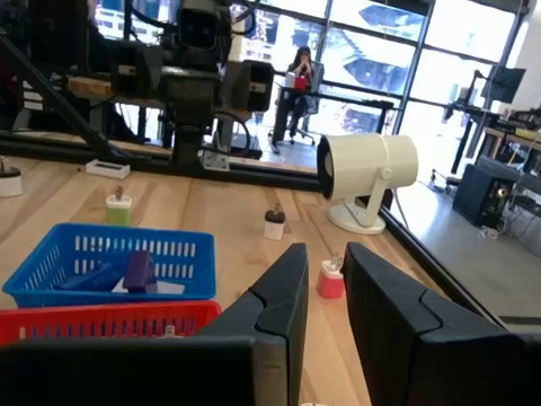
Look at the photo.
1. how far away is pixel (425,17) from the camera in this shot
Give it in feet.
Roughly 12.7 ft.
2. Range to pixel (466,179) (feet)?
10.8 ft.
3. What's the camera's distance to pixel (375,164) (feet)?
Somewhere near 1.9 ft.
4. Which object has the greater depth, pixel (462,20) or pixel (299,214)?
Pixel (462,20), by depth.
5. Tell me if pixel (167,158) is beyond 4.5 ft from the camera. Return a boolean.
False
